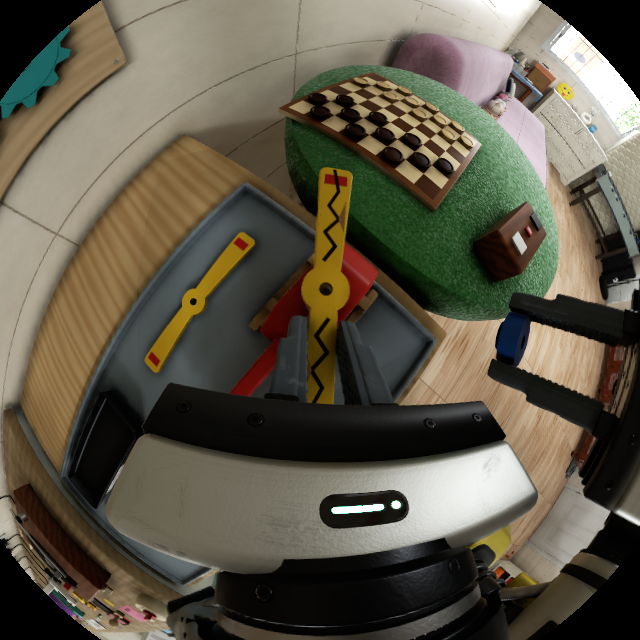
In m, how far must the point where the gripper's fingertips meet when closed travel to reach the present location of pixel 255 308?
0.139

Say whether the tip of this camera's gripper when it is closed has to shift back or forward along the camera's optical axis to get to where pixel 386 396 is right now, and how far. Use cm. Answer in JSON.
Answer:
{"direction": "back", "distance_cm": 6.4}

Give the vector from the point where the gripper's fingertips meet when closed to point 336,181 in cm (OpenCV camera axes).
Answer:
(1.2, -11.6, 0.9)

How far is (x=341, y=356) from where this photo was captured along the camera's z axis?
0.130m

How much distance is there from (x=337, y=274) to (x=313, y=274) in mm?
16

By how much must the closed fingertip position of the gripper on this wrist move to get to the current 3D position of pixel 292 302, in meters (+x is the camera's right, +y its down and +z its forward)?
(-0.023, -0.022, 0.037)

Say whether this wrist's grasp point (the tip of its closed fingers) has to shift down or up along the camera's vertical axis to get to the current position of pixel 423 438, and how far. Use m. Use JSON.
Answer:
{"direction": "down", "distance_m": 0.025}

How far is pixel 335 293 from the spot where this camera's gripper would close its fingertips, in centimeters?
2.7

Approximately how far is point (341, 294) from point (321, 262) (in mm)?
25

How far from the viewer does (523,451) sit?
1083 millimetres

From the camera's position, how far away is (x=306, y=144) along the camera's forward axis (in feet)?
0.903

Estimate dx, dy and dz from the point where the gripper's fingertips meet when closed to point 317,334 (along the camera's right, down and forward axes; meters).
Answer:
(-0.003, 0.001, -0.004)

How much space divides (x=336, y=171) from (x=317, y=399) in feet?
0.566

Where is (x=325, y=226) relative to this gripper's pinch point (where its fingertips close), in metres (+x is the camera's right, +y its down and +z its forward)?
(0.003, -0.074, 0.004)

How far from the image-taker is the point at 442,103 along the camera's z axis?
33.5cm

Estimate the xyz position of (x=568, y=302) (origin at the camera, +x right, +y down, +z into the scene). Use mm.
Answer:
(129, -9, 71)

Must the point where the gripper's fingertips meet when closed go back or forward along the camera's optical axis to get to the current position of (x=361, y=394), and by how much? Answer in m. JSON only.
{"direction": "back", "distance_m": 0.064}

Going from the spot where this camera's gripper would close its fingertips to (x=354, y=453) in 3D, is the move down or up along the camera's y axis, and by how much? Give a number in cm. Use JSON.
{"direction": "down", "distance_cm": 2.5}

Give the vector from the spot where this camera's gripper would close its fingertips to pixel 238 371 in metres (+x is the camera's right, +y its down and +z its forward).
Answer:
(-0.096, 0.052, 0.105)

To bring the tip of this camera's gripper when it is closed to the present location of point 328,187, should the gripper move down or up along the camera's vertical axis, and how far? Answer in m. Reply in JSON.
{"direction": "up", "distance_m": 0.110}
